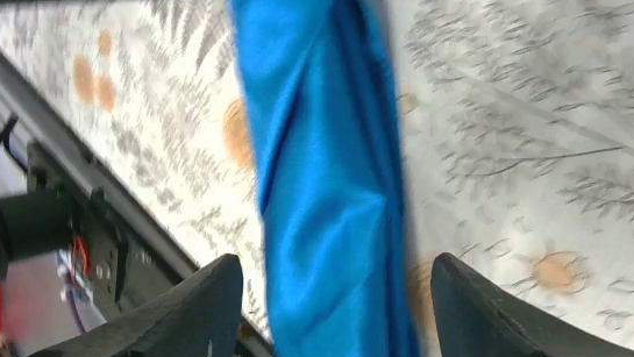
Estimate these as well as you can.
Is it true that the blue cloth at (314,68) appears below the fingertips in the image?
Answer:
No.
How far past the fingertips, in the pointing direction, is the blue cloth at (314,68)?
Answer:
3.4 in.
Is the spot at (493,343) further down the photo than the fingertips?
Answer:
Yes.
